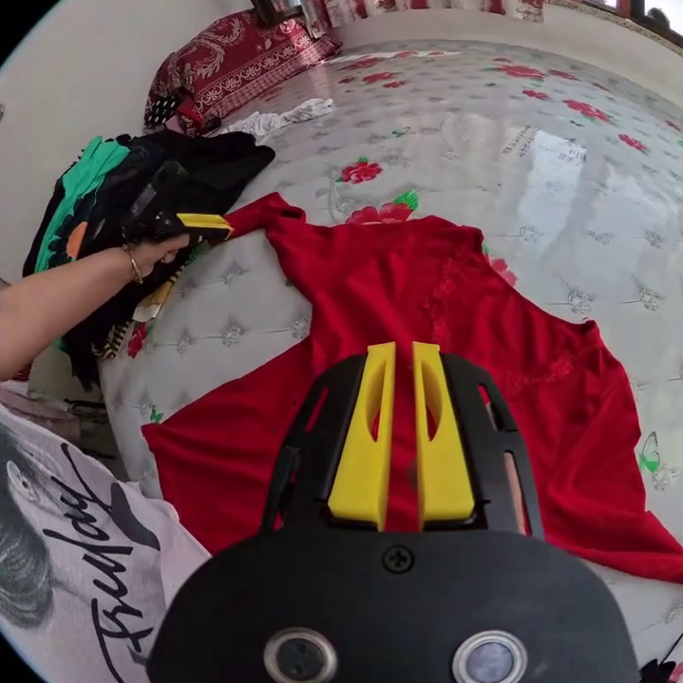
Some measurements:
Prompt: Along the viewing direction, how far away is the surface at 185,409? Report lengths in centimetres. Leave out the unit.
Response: 46.5

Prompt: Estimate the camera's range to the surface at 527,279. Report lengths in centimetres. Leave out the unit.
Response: 34.3

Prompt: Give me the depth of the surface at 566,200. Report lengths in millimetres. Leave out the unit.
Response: 368

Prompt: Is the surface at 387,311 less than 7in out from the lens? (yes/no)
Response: no

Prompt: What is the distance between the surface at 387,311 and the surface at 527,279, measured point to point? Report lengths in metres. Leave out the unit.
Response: 0.231

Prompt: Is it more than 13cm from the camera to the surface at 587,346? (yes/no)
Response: yes

